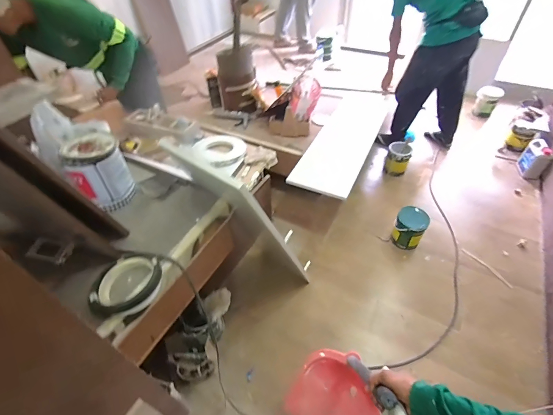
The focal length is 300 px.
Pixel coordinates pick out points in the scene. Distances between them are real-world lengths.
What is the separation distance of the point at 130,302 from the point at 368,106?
2080 millimetres

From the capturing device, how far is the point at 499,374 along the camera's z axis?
1.315 metres

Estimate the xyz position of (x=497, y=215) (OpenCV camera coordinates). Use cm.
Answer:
(146.3, 5.5, 200.2)

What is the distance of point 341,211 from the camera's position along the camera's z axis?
2018 millimetres

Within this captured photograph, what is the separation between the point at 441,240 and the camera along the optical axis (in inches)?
72.78

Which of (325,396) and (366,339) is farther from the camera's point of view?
(366,339)

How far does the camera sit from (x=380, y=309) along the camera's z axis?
1.720m

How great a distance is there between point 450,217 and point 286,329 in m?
1.420

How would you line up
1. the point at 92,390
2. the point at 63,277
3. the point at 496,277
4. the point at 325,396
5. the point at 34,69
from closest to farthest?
the point at 92,390 → the point at 63,277 → the point at 325,396 → the point at 496,277 → the point at 34,69

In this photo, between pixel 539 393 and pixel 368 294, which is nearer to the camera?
pixel 539 393

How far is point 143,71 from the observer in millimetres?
1765

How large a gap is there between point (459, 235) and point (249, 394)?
66.39 inches

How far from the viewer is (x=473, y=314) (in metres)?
1.449

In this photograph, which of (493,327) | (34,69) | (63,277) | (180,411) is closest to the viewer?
(63,277)

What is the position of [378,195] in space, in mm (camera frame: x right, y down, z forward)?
(687, -84, 2042)

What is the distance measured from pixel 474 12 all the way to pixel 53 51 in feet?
7.487

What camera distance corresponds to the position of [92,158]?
0.872m

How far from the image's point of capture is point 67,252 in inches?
28.78

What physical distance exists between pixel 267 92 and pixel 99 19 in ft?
3.715

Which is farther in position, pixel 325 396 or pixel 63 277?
pixel 325 396

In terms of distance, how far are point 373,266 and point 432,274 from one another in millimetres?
335

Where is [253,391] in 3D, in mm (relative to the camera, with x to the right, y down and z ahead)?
(-98, 798, 1315)

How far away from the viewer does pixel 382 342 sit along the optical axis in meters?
1.508
